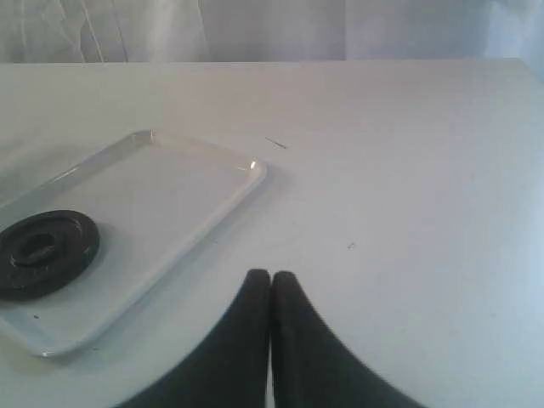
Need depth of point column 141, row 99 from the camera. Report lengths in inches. 24 in
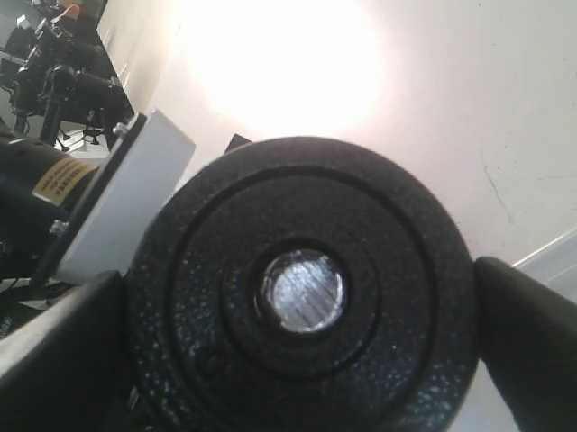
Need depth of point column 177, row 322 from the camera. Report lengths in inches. 4 in
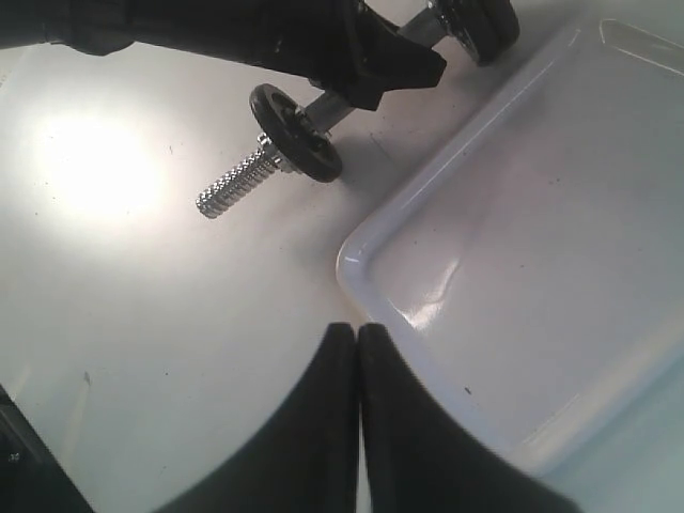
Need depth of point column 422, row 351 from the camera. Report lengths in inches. 13 in
